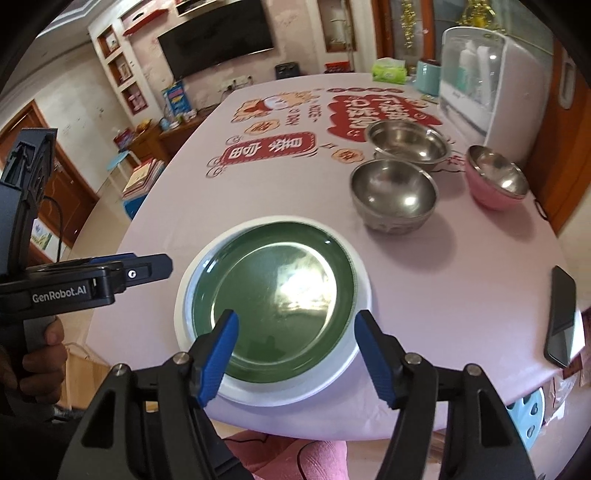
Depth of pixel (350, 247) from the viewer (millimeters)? About 252 mm.
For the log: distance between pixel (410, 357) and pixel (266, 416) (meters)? About 0.178 m.
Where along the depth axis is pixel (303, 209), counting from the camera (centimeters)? About 32.0 cm.
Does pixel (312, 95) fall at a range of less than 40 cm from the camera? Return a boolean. False
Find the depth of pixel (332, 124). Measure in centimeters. About 45.9 cm.
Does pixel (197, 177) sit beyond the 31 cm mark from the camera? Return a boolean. True
